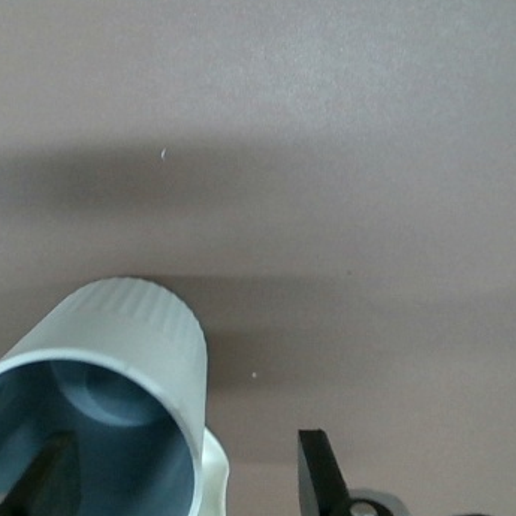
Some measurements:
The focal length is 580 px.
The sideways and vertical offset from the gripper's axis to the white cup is 18 mm to the left and 43 mm down.
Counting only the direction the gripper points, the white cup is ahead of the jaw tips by 57 mm.
